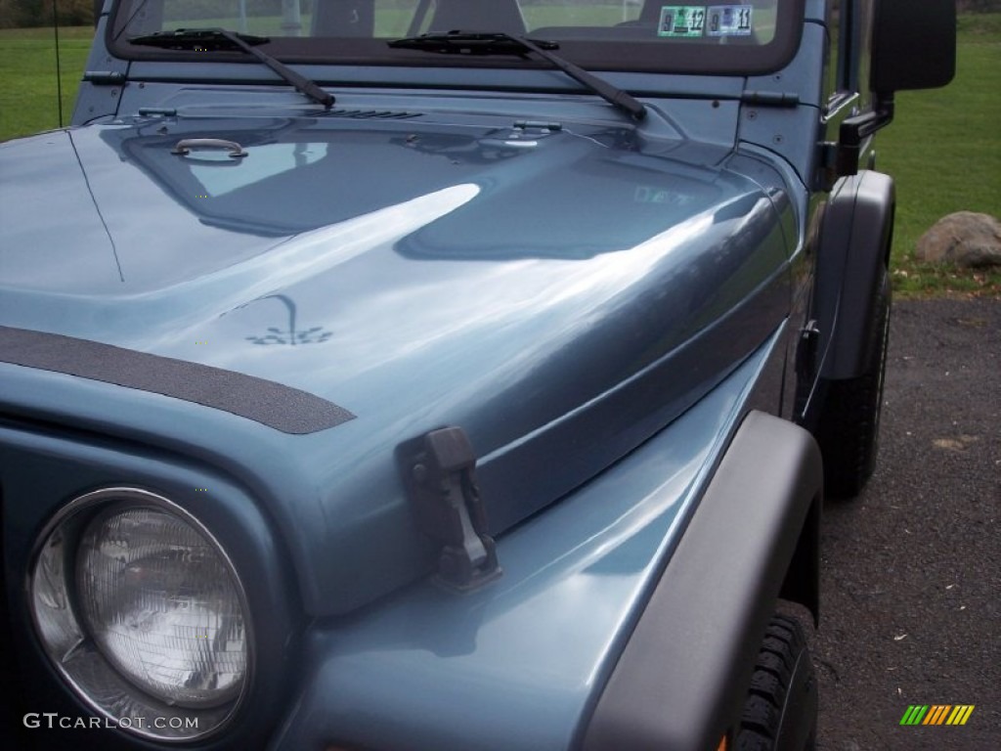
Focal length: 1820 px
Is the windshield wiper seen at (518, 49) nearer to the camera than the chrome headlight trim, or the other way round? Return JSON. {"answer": "chrome headlight trim"}
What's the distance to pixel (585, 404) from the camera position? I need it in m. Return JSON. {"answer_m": 1.72}
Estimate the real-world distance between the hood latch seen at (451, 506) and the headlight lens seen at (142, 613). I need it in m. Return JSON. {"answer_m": 0.27}
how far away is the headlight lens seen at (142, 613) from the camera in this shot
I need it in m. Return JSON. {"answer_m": 1.52}
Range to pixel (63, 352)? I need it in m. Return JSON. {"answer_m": 1.56}
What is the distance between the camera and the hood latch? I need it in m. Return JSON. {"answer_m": 1.53}
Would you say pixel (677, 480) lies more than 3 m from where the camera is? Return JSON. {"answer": false}
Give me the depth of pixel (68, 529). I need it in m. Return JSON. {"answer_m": 1.51}
